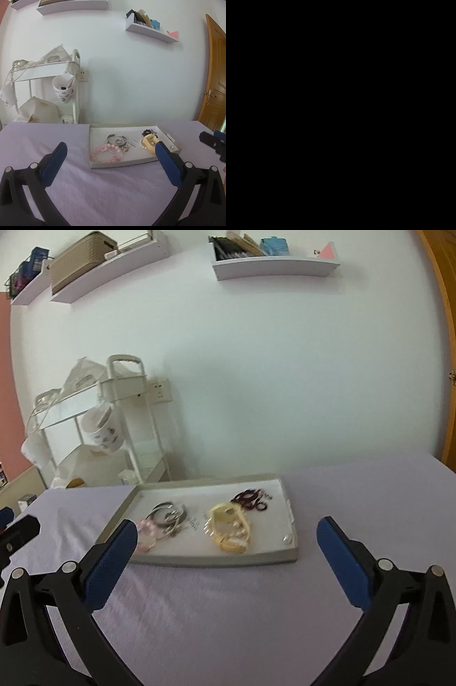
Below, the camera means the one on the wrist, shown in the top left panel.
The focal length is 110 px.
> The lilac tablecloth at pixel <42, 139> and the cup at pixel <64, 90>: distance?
198 millimetres
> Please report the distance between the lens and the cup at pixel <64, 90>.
367 millimetres
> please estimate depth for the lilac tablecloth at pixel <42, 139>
312 millimetres
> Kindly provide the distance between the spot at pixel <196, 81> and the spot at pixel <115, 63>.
930 millimetres
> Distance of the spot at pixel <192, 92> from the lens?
918 millimetres
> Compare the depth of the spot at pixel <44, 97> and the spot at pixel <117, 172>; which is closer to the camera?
The spot at pixel <117, 172>
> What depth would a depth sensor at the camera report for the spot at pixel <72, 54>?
419 millimetres
